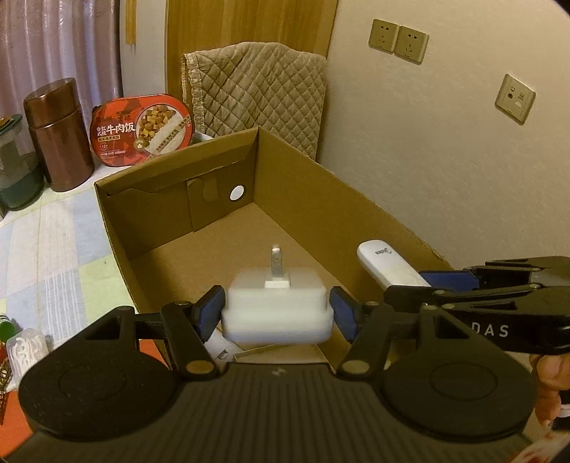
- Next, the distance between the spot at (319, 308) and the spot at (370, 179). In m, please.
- 0.741 metres.
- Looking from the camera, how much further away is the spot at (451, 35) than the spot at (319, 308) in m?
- 0.273 metres.
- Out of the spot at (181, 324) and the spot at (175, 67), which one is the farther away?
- The spot at (175, 67).
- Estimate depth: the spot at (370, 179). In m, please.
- 0.792 metres.
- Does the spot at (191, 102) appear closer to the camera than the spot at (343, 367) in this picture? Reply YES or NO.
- NO.
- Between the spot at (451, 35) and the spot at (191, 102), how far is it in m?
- 0.631 metres.
